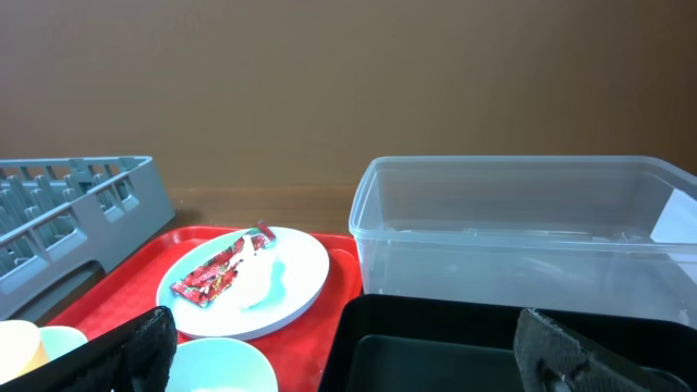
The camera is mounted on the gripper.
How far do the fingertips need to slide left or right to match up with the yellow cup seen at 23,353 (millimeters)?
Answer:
206 left
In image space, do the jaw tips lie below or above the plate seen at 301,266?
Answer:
below
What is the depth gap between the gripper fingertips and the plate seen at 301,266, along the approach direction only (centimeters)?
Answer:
26.8
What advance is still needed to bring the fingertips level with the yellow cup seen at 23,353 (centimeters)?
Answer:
8.8
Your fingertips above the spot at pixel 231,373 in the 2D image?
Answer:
yes
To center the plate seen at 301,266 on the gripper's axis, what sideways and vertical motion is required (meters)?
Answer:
0.053 left; 0.175 down
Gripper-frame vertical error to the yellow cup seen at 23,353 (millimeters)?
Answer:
114 down
